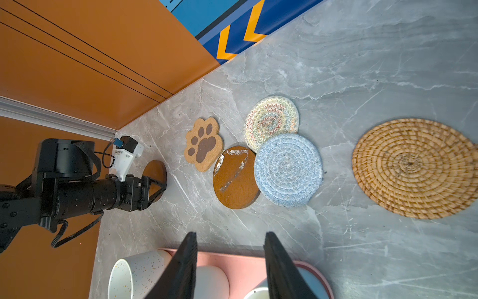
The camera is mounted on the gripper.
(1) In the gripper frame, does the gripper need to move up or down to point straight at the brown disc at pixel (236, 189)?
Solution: down
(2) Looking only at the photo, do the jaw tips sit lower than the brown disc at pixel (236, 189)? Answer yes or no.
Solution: yes
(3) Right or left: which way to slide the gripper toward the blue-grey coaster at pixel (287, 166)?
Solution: right
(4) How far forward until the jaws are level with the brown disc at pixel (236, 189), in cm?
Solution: 18.0 centimeters
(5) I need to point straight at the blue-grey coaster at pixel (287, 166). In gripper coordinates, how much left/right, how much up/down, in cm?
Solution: 8.9 centimeters right and 6.1 centimeters down
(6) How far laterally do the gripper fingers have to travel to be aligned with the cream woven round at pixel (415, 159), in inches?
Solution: 8.3 inches right
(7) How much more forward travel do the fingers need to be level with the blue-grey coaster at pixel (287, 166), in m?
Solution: 0.161 meters
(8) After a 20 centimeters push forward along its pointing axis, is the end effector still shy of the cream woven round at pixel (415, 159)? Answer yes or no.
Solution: no
